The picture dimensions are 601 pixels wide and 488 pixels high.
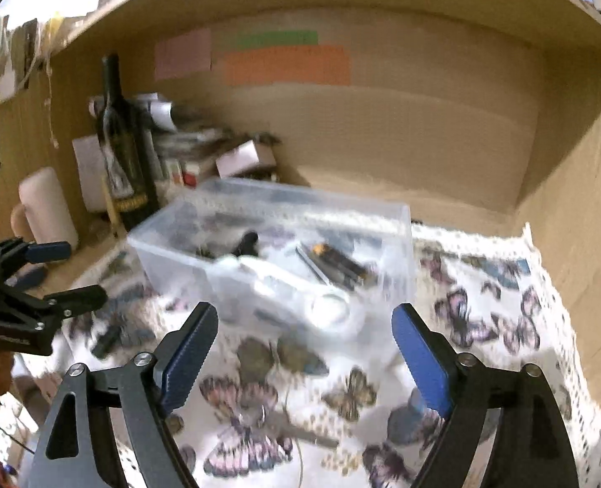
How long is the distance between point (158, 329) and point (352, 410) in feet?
0.617

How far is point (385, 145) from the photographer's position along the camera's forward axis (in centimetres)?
35.7

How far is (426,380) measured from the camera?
72 millimetres

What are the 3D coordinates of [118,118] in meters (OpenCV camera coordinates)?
(-0.254, -0.173, 0.261)

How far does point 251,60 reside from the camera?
333 mm

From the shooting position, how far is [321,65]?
12.38 inches

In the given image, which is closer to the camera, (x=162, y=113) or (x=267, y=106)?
(x=162, y=113)

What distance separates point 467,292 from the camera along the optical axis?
0.249 metres

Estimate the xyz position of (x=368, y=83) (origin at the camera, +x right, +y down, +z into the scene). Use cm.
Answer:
(9.8, -23.2, 31.2)

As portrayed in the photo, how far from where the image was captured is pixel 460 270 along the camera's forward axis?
0.282 meters

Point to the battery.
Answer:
(340, 263)

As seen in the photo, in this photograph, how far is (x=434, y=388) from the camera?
6.5cm

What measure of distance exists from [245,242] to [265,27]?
1.104 ft

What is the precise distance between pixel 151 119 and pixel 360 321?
15.19 inches

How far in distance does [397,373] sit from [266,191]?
0.842ft

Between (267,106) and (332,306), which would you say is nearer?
(332,306)

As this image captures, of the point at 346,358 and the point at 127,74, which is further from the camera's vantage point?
the point at 127,74

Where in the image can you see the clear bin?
(277, 252)

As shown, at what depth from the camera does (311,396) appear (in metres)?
0.170

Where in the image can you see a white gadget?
[306, 298]
